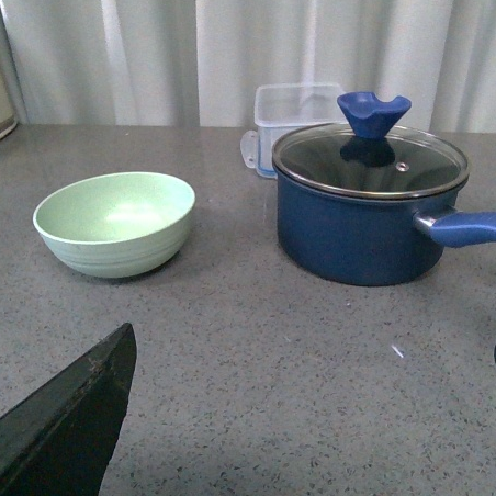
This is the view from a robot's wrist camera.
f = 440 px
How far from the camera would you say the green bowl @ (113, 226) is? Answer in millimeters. 432
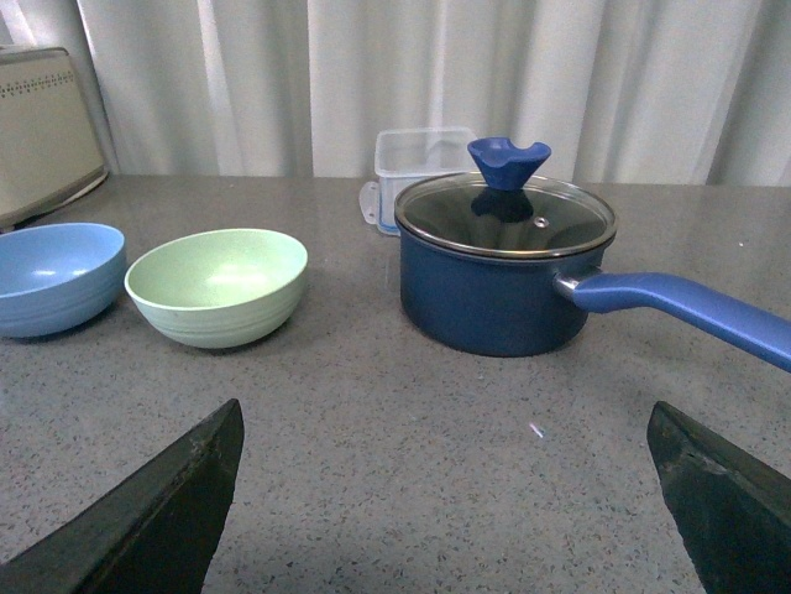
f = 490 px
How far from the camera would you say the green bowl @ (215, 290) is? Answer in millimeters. 431
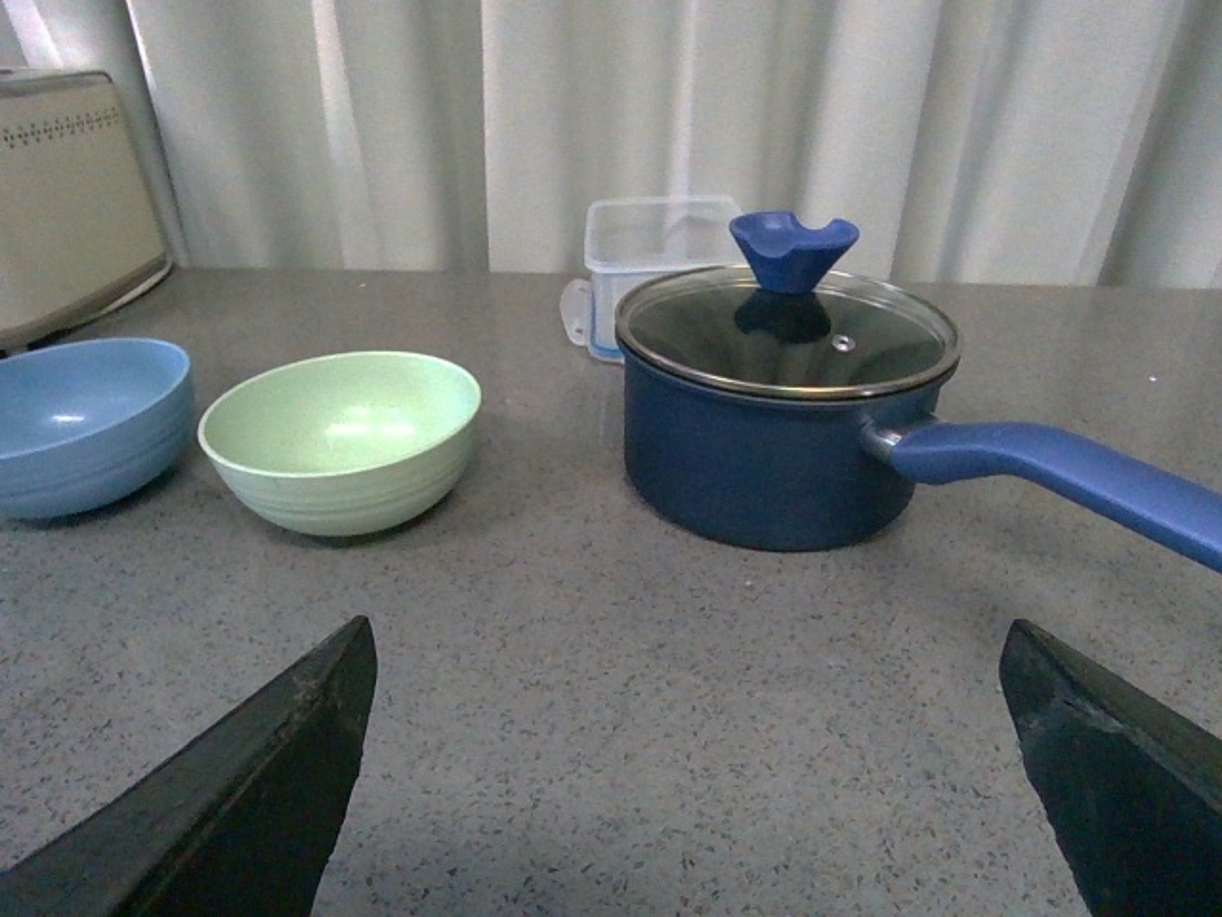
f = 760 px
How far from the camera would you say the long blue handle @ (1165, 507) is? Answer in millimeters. 235
